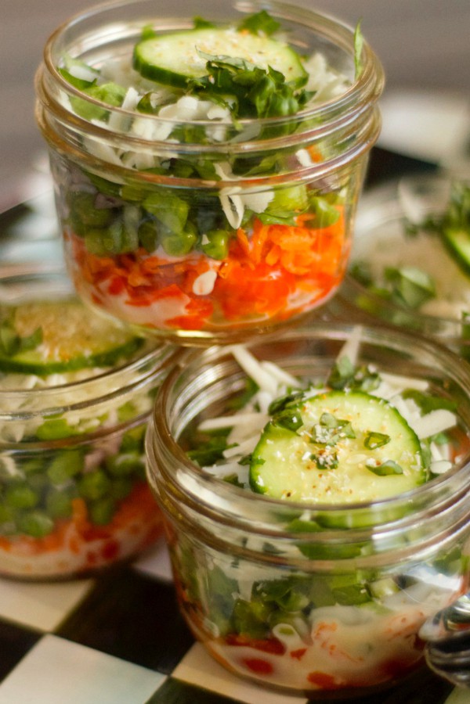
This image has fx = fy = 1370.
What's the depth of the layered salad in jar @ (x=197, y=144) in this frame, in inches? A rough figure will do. 13 in
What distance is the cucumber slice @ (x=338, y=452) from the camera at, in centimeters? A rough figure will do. 33 cm
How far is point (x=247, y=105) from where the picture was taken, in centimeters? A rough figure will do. 33 cm
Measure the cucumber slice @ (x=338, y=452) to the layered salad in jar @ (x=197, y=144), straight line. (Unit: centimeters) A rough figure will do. 8 cm
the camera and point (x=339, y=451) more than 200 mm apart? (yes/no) yes
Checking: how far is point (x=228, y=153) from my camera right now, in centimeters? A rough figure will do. 32 cm
